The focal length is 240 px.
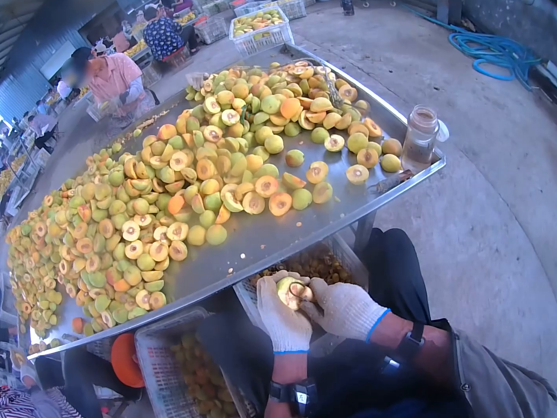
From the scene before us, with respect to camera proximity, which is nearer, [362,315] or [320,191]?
[362,315]

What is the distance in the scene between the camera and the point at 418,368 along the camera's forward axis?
0.288 meters

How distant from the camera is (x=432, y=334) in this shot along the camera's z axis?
0.298m

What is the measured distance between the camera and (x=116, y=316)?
0.565 meters

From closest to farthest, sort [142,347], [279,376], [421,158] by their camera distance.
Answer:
[279,376], [421,158], [142,347]

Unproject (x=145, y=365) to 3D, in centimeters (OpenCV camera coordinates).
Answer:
(-48.5, 57.6, 66.1)

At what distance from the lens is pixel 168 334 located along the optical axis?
891 mm

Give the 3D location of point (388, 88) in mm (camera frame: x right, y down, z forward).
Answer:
(814, -885, 1494)

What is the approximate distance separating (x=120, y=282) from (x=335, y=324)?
621mm

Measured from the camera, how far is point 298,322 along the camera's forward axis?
0.368 m

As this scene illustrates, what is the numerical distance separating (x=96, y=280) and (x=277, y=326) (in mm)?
613

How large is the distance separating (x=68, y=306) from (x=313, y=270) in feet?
3.711

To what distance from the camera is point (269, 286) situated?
0.391 metres

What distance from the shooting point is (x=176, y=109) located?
4.022 feet

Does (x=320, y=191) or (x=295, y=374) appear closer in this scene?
(x=295, y=374)

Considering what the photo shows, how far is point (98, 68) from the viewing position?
120.4 cm

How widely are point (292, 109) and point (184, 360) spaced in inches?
42.45

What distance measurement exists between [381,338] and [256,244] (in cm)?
41.8

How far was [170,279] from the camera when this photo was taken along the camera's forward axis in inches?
27.21

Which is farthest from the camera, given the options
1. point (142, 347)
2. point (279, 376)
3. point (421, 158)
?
point (142, 347)

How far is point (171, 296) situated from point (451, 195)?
1320mm

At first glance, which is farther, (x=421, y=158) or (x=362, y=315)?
(x=421, y=158)

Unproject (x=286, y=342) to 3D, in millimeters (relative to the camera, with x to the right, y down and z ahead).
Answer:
(15, 212, 345)
